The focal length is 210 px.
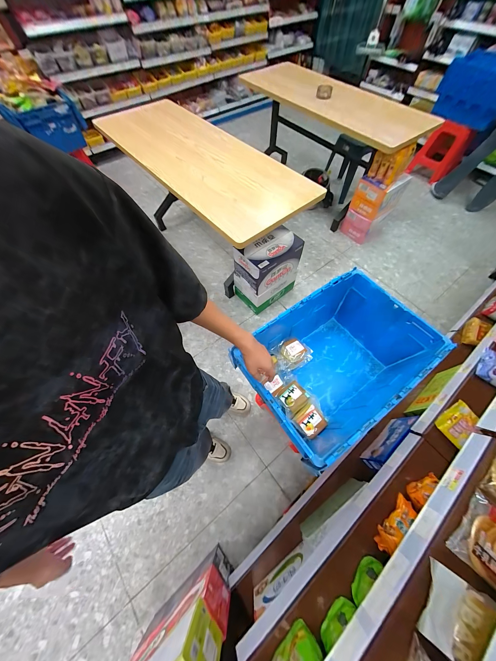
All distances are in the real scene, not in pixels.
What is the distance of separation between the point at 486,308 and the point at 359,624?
1882mm

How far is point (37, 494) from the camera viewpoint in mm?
200

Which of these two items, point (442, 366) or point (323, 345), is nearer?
point (323, 345)

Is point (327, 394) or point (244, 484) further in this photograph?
point (244, 484)

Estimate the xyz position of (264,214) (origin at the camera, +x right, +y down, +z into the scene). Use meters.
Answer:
(0.086, -0.602, 1.094)

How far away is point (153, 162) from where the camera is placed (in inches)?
51.53

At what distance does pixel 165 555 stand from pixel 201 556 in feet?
0.580

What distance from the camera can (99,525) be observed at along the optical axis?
3.552 ft

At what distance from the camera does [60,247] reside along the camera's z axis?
16.5 centimetres

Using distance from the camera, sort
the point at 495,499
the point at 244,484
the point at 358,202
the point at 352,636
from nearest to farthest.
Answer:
the point at 352,636
the point at 495,499
the point at 244,484
the point at 358,202

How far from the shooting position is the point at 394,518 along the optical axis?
645 millimetres

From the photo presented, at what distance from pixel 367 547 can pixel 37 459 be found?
99.8cm

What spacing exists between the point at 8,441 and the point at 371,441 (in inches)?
52.95

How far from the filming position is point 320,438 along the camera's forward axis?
722 mm

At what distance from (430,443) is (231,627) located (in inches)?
37.01

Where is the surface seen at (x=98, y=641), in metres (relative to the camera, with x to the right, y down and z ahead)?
(-0.638, 1.328, 0.904)

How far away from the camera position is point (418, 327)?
2.454ft

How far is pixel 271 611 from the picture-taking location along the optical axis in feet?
2.183

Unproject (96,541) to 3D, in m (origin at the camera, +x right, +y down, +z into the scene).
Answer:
(-0.757, 1.051, 1.055)

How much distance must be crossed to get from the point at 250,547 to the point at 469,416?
3.663 feet

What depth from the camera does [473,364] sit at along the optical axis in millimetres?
974

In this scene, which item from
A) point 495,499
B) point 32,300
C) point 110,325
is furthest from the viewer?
point 495,499

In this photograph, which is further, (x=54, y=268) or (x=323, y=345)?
(x=323, y=345)
